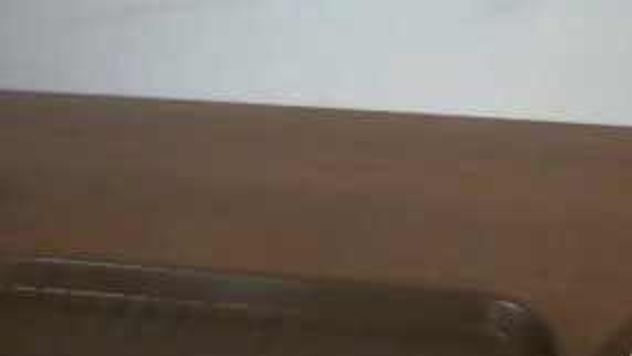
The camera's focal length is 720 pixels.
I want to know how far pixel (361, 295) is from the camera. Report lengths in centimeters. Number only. 40.3
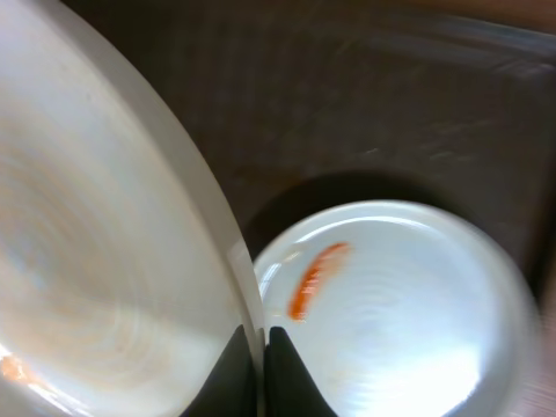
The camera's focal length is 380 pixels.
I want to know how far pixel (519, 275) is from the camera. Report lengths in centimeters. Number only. 25.4
